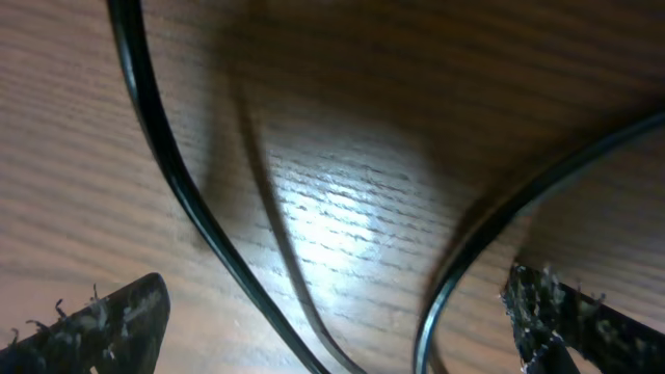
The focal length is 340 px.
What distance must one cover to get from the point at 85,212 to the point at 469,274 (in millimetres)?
126

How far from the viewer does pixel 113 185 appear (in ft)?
0.347

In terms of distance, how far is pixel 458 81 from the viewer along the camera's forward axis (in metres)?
0.076

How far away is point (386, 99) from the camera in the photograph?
8.1 cm

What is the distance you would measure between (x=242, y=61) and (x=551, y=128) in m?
0.075

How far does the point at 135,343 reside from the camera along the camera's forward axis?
8.2cm

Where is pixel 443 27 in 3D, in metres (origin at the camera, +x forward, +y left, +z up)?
(0.072, -0.024, 0.034)

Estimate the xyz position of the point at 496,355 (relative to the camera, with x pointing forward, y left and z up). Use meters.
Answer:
(0.111, -0.056, -0.057)

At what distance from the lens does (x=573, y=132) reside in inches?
3.04

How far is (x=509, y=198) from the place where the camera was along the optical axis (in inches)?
3.41

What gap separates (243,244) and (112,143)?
1.93 inches

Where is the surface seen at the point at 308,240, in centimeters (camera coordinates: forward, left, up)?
(10.3, 0.7, -1.7)

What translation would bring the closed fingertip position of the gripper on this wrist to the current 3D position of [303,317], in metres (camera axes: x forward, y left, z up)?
(0.023, 0.009, -0.011)

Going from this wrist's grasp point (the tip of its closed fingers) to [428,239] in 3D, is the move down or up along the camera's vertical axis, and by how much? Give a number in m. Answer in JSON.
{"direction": "up", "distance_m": 0.020}

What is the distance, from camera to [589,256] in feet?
0.296

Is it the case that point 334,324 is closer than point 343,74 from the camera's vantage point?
No

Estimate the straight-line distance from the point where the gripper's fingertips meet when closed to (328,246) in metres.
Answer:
0.018

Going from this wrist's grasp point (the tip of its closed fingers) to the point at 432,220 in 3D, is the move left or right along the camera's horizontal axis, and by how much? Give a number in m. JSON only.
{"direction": "right", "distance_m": 0.029}

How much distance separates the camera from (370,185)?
91 millimetres

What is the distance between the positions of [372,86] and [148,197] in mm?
77

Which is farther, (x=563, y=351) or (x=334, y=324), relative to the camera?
(x=334, y=324)

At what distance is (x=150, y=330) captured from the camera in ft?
0.282

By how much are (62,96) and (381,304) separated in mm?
114

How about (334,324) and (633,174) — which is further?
(334,324)
